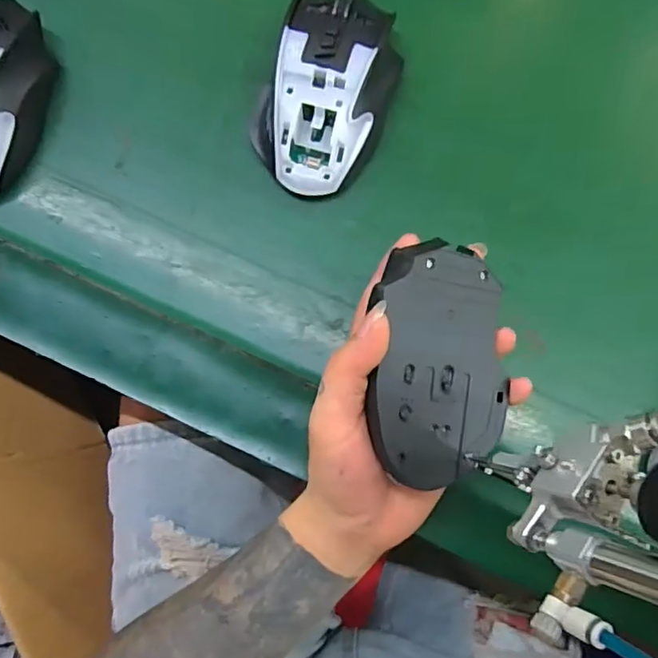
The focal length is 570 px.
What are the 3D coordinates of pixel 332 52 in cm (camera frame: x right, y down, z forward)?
(0.1, -14.3, 34.0)

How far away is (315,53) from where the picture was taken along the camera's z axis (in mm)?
340

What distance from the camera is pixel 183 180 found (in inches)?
14.66

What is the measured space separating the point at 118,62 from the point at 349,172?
0.166 meters

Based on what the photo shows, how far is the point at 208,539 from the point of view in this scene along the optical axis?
38.3cm

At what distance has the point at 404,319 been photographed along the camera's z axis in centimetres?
26.6

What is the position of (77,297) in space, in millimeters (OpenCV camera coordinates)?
(-153, -14, 347)

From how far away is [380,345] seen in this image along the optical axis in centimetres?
25.6

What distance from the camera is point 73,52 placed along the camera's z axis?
0.386 m

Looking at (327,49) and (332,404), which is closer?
(332,404)

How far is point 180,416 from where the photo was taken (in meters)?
0.327

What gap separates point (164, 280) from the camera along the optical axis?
351 mm

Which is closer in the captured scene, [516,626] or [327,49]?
[327,49]

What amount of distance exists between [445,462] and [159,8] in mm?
338

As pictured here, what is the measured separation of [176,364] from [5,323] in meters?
0.103

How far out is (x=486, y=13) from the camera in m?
0.463

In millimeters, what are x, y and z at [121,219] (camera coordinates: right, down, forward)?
(-128, -62, 363)

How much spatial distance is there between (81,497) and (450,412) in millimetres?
423

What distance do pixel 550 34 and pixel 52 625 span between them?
0.622 m

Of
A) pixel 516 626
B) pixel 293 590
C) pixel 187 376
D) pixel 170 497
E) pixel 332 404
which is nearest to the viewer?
pixel 332 404

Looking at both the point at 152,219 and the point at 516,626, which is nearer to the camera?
the point at 152,219

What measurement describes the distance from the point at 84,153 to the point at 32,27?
0.072m

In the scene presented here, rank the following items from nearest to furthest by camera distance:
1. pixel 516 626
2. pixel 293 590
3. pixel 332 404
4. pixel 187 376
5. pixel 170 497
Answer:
pixel 332 404 < pixel 293 590 < pixel 187 376 < pixel 170 497 < pixel 516 626
